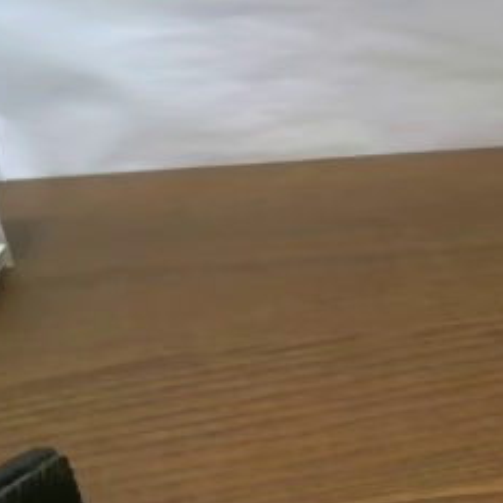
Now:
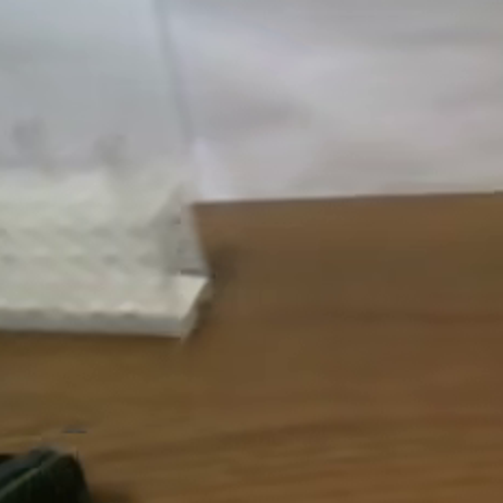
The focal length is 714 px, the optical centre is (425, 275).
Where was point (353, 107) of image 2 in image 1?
[157, 79]
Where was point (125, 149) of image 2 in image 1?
out of view
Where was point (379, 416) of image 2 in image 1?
[190, 352]
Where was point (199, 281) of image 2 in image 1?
out of view
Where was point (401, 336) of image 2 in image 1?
[212, 285]
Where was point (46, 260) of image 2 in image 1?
out of view
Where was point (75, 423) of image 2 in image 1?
out of view
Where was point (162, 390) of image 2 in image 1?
out of view
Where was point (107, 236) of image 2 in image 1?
out of view
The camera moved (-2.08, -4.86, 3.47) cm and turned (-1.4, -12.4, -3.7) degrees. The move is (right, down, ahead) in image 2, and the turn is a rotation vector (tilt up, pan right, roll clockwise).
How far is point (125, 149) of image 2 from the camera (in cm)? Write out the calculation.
Same point in image 1: out of view, so can't triangulate
Depth by eye ≈ 58.2 cm
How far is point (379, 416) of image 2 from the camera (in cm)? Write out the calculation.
Same point in image 1: (190, 352)
Lens distortion: small
With the camera's turn undone = (190, 352) rotated by (1.4, 12.4, 3.7) degrees = (349, 321)
Disparity in y = 321 - 416 = -95 px
Pixels from centre = 321 - 275 = 46 px
Depth = (focal length · move down - pixels from centre · move ahead) / disparity = (714 · (-4.86) - 46 · 3.47) / (-95) = (-3470.04 - 159.62) / (-95) = -3629.66 / (-95) = 38.2 cm
